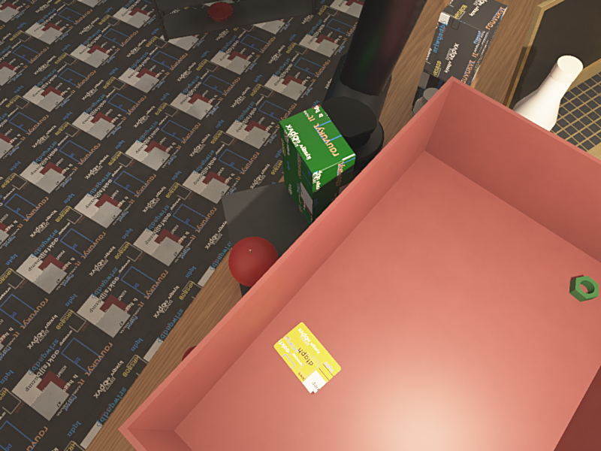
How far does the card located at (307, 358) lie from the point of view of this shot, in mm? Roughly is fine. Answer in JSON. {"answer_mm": 614}
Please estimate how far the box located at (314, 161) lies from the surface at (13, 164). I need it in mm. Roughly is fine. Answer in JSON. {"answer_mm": 1557}
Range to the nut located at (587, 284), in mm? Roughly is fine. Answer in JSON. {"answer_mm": 648}
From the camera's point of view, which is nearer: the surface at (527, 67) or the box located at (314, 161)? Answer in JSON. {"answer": "box located at (314, 161)"}
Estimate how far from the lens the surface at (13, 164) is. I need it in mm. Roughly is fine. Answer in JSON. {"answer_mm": 1651}
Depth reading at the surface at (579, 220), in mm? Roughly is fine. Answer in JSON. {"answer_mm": 640}
